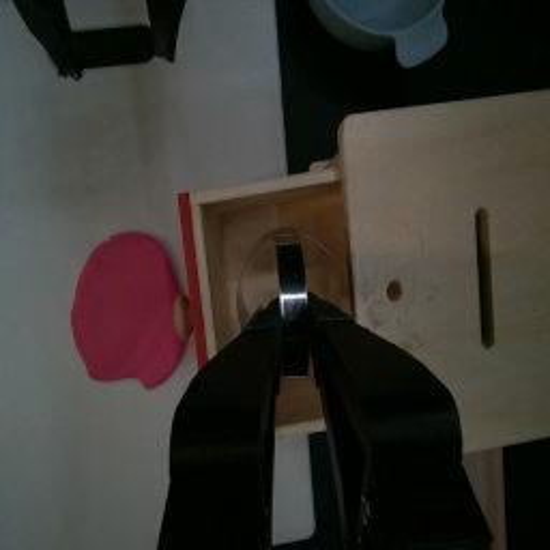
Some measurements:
**Question:** Measure the straight-line distance from the spot at pixel x=89, y=409 to the wooden box @ x=420, y=215.
1: 15 cm
2: 26 cm
**Answer:** 2

**Question:** Measure the straight-line distance from the spot at pixel x=224, y=80 to the spot at pixel x=527, y=179.
1: 20 cm
2: 39 cm
3: 74 cm
**Answer:** 1

**Question:** Measure the straight-line distance from the spot at pixel x=157, y=299 to the spot at pixel x=215, y=112.
1: 7 cm
2: 5 cm
3: 12 cm
**Answer:** 3

**Question:** Measure the straight-line distance from the spot at pixel x=20, y=228 to the spot at pixel x=209, y=400.
1: 12 cm
2: 6 cm
3: 26 cm
**Answer:** 3

**Question:** Tell me if the spot at pixel x=527, y=179 is nearer to the camera than 8 cm.
1: No
2: Yes
**Answer:** 1

**Question:** i need the depth for the wooden box @ x=420, y=215
1: 11 cm
2: 17 cm
**Answer:** 2

